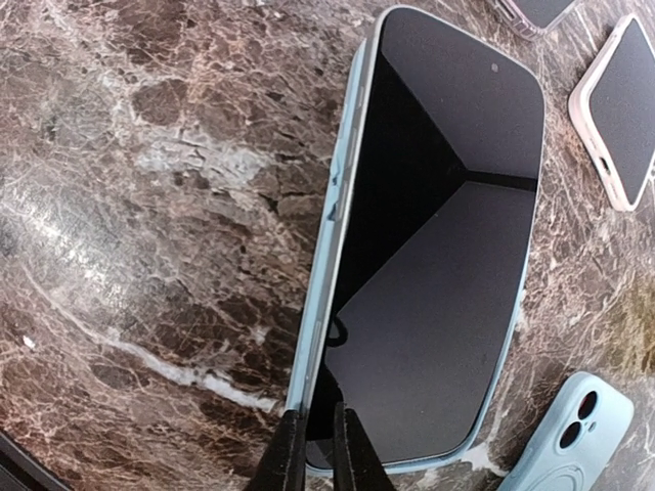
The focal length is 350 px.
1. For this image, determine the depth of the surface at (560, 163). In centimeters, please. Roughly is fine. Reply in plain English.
Somewhere near 13 cm.
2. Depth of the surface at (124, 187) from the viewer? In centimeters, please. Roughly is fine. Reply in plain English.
The surface at (124, 187) sits about 9 cm away.
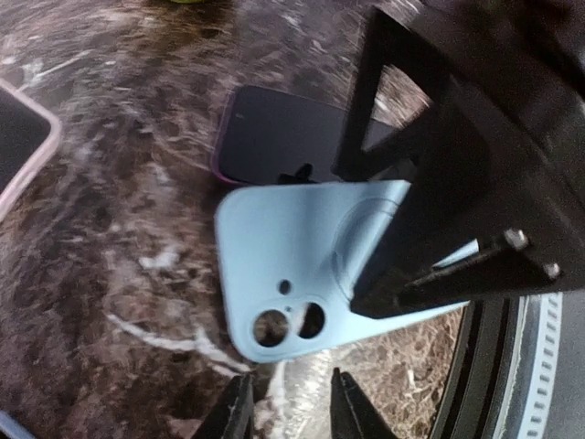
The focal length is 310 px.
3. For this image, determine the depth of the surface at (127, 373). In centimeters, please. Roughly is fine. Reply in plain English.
Somewhere near 12 cm.
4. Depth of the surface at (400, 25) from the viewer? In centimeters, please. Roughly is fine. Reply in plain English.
The surface at (400, 25) sits about 10 cm away.
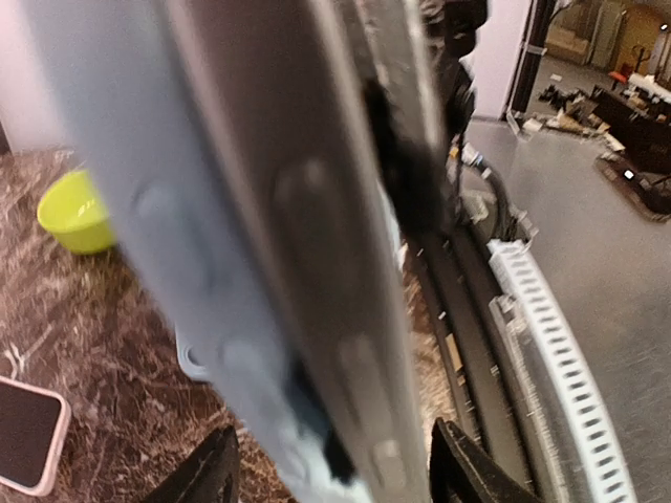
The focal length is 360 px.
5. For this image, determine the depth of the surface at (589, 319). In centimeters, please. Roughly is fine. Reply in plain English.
Somewhere near 26 cm.
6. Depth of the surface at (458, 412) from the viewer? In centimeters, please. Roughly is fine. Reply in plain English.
The surface at (458, 412) sits about 21 cm away.
